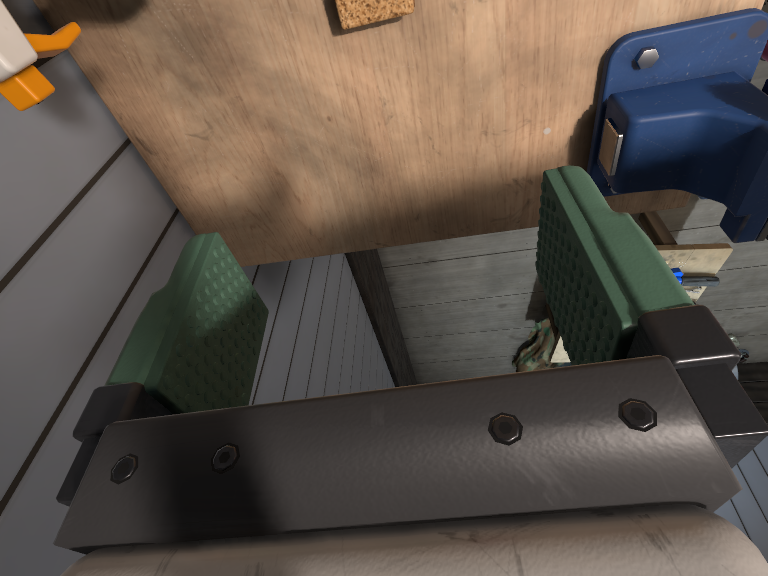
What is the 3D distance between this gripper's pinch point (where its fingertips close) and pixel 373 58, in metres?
0.336

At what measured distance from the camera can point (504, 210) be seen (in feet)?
1.708

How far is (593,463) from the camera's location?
5.5 centimetres

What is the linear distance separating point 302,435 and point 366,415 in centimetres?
1.1

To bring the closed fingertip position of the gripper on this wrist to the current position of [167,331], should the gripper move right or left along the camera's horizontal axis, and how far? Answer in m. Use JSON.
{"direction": "left", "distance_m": 0.051}

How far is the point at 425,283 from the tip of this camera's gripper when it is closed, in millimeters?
1784

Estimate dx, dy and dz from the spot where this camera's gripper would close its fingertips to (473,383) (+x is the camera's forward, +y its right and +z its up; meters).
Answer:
(-0.065, 0.014, -0.026)

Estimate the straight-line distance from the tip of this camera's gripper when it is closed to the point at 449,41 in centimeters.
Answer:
33.6

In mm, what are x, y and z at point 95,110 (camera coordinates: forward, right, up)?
(431, -295, 181)

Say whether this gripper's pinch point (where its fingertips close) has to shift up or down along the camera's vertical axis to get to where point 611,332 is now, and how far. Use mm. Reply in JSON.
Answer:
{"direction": "down", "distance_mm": 20}

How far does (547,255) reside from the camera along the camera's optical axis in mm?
117

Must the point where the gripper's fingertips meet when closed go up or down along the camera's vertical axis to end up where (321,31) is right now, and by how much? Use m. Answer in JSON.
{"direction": "up", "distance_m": 0.221}

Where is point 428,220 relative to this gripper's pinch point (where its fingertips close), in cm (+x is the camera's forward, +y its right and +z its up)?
(40.5, 5.6, 7.4)

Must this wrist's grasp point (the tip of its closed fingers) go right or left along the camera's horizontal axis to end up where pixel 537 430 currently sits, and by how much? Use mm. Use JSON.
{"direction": "right", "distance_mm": 21}

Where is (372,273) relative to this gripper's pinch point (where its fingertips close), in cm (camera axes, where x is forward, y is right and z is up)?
(147.2, -4.4, 4.4)

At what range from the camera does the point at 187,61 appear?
0.405 metres

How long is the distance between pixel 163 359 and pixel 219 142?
0.433m

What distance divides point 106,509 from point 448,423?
54 millimetres

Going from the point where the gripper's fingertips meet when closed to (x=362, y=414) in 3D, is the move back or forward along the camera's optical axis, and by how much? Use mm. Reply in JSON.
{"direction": "back", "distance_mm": 64}

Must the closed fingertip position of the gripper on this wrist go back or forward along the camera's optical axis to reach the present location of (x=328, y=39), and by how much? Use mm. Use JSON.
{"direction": "forward", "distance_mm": 256}
